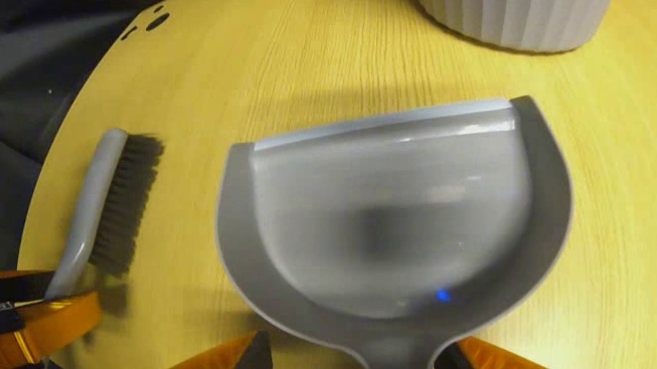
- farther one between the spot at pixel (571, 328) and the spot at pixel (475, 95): the spot at pixel (475, 95)
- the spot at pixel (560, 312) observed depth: 14.7 centimeters
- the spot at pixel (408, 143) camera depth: 20.6 centimeters
